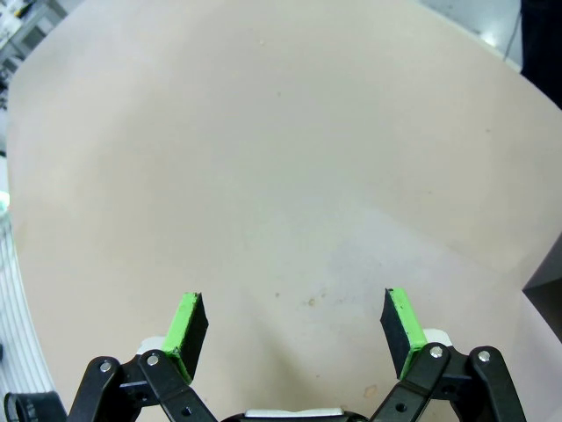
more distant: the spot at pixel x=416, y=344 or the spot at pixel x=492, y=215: the spot at pixel x=492, y=215
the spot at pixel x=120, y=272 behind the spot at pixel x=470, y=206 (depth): 6.2 centimeters
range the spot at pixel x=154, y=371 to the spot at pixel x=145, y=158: 28.0 centimeters
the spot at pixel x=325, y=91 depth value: 28.6 centimeters
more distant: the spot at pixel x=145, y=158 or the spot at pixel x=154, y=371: the spot at pixel x=145, y=158
